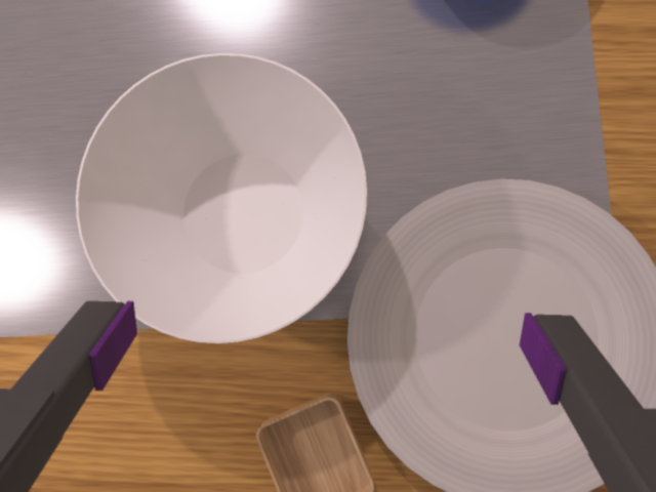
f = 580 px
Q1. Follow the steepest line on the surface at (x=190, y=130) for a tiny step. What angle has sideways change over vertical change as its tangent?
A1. 38 degrees

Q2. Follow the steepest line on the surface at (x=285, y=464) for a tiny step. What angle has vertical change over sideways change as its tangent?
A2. 0 degrees

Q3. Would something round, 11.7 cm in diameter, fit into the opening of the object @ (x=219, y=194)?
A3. yes

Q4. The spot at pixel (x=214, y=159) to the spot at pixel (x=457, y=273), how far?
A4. 18.6 cm

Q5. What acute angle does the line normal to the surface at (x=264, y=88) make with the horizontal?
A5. 28 degrees

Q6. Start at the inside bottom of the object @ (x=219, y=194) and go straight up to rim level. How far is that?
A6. 6.8 cm

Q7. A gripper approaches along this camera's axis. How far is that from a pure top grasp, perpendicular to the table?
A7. 7 degrees

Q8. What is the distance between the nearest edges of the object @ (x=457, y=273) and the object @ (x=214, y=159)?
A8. 3.3 cm

